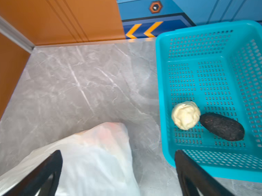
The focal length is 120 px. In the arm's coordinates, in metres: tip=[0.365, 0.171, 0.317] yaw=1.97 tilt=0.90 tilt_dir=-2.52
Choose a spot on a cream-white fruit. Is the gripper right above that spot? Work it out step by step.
Cream-white fruit: at (186, 114)
Spot straight below the gripper: (144, 148)
Error right in the picture ≈ 0.119 m
Error up in the picture ≈ 0.078 m
Picture right, in the arm's axes = (cos(yaw), sin(yaw)) = (cos(1.97), sin(1.97)) = (-0.389, 0.921)
Picture up, in the arm's axes = (-sin(yaw), cos(yaw)) = (-0.921, -0.389)
Move = error right * picture right + error up * picture up = 0.119 * (-0.389, 0.921) + 0.078 * (-0.921, -0.389) = (-0.118, 0.079) m
New position = tip + move = (0.365, 0.171) + (-0.118, 0.079) = (0.247, 0.250) m
Distance to move = sqrt((-0.118)^2 + 0.079^2) = 0.142 m
Lined up (within 0.02 m)? 0.142 >= 0.02, so no
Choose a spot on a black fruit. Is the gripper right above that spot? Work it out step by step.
Black fruit: at (222, 126)
Spot straight below the gripper: (144, 148)
Error right in the picture ≈ 0.199 m
Error up in the picture ≈ 0.051 m
Picture right, in the arm's axes = (cos(yaw), sin(yaw)) = (cos(1.97), sin(1.97)) = (-0.389, 0.921)
Picture up, in the arm's axes = (-sin(yaw), cos(yaw)) = (-0.921, -0.389)
Move = error right * picture right + error up * picture up = 0.199 * (-0.389, 0.921) + 0.051 * (-0.921, -0.389) = (-0.124, 0.163) m
New position = tip + move = (0.365, 0.171) + (-0.124, 0.163) = (0.241, 0.334) m
Distance to move = sqrt((-0.124)^2 + 0.163^2) = 0.205 m
Lined up (within 0.02 m)? 0.205 >= 0.02, so no
